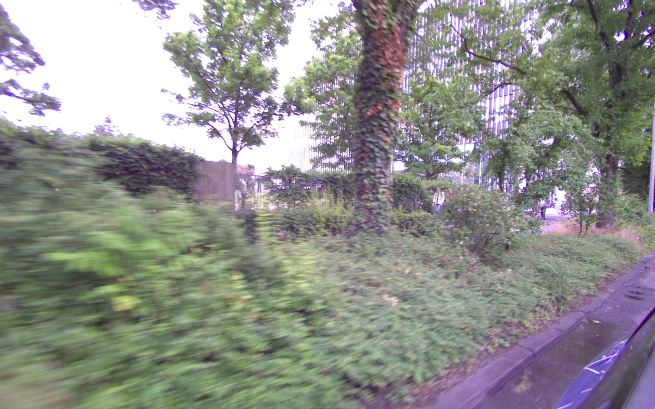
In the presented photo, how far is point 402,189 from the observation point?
16.4 m

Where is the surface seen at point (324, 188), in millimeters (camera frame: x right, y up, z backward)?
(25, 306, -8796)

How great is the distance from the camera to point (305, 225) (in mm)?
7893

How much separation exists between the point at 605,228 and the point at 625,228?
0.98 meters

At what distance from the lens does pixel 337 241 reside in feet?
15.4

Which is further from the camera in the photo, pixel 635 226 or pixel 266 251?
pixel 635 226

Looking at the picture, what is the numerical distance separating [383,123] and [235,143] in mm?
10196

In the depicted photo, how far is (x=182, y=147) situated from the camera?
10.1 meters

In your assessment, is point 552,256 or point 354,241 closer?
point 354,241

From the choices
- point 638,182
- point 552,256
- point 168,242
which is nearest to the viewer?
point 552,256

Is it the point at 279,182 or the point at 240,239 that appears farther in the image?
the point at 279,182

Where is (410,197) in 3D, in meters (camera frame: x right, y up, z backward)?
(4.51, 0.17, -17.53)

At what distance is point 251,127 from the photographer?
15023mm

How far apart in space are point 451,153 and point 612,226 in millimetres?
11228

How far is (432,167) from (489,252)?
63.2 ft

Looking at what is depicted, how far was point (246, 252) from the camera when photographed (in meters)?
6.89

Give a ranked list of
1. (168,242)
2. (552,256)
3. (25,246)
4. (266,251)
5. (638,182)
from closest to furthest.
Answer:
(25,246) < (552,256) < (266,251) < (168,242) < (638,182)

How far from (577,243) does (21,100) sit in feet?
52.3

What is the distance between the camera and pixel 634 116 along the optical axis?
34.1 feet

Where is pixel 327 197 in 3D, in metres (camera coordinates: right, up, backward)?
(0.11, 0.07, -8.95)

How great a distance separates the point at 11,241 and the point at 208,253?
496 centimetres

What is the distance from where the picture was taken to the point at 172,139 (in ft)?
30.7

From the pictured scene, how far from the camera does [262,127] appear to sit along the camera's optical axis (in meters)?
14.7
